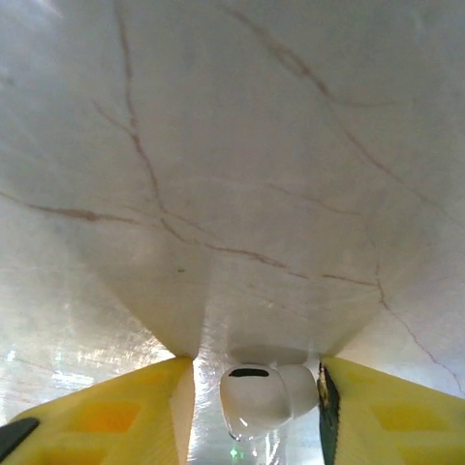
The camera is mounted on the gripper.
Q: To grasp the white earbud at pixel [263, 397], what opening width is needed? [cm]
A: 1.4
